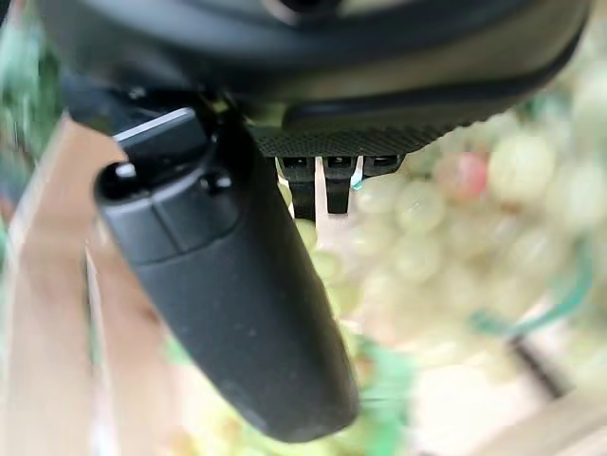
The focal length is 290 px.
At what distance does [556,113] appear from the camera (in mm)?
88

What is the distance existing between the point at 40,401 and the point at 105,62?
274mm

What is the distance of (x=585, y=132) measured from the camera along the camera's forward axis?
0.083 metres

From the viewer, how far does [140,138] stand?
4.7 cm

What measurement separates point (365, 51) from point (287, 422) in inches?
3.34

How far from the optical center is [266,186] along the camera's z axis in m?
0.056

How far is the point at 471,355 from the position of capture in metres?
0.129

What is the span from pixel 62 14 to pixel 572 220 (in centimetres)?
12.8

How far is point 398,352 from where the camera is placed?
0.533 feet

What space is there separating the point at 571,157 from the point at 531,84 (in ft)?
0.180

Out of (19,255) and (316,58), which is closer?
(316,58)

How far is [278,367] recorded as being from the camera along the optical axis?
0.212 ft

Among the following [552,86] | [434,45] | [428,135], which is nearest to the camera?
[434,45]

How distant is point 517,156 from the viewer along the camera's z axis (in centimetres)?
9.1

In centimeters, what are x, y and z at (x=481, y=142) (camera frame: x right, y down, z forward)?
(6.6, -3.4, 10.3)

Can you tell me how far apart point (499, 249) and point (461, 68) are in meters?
0.075

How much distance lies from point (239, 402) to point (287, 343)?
22mm

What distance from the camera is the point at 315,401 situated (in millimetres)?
74

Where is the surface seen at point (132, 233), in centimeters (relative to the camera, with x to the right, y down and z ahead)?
(-2.8, 0.0, 4.8)

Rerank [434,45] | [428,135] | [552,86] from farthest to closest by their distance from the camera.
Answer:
[552,86] > [428,135] > [434,45]

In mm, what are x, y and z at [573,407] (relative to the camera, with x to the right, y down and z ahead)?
(133, 83, 133)

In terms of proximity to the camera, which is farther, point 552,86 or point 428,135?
point 552,86

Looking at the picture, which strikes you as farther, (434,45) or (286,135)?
(286,135)
